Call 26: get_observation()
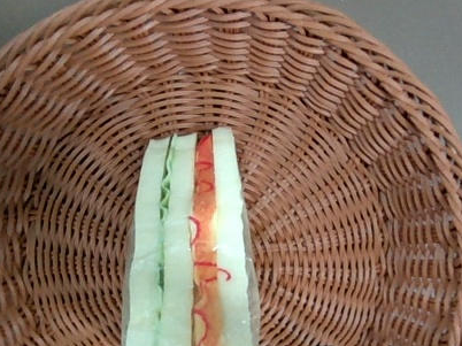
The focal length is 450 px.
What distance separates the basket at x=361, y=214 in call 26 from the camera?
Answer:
26.2 centimetres
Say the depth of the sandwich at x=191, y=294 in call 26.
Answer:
17.8 centimetres
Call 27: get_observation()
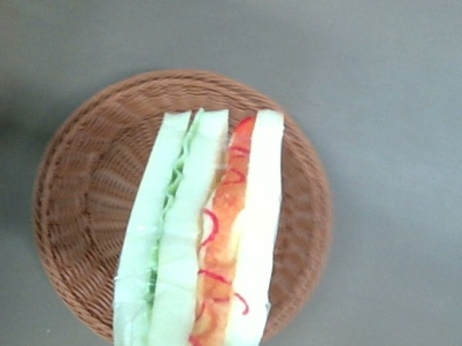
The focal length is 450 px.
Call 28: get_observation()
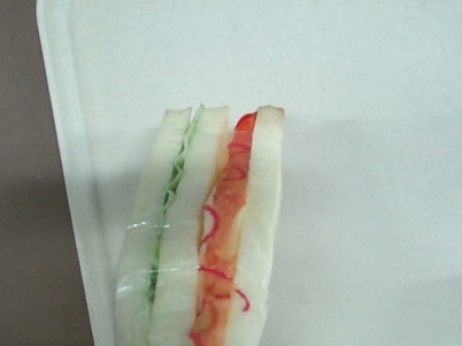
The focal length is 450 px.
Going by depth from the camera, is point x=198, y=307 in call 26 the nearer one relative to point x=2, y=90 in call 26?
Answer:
yes
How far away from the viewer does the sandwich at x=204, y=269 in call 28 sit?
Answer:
13.0 centimetres
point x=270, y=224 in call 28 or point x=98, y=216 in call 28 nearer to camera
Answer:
point x=270, y=224 in call 28
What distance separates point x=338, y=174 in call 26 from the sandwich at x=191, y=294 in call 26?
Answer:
12.5 centimetres
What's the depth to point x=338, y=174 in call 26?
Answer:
26.2 centimetres
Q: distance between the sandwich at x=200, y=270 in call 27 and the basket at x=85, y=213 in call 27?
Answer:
38.4 centimetres
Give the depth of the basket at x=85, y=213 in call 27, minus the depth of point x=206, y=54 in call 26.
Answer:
23.6 centimetres
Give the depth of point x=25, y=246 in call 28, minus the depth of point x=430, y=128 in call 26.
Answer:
3.3 centimetres
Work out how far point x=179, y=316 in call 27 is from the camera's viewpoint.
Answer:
12.3 centimetres
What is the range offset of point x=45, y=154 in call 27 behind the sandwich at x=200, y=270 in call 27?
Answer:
30.6 centimetres
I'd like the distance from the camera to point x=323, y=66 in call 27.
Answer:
47.2 centimetres
